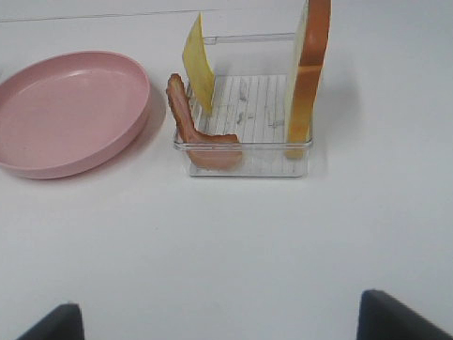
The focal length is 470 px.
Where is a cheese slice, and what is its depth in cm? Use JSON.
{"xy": [200, 74], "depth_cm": 53.1}
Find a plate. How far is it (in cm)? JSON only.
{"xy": [73, 108], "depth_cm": 57.3}
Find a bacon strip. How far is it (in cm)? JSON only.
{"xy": [223, 160], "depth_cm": 46.3}
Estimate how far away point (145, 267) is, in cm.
41.9
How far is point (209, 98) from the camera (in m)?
0.555
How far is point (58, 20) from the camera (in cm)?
73.4
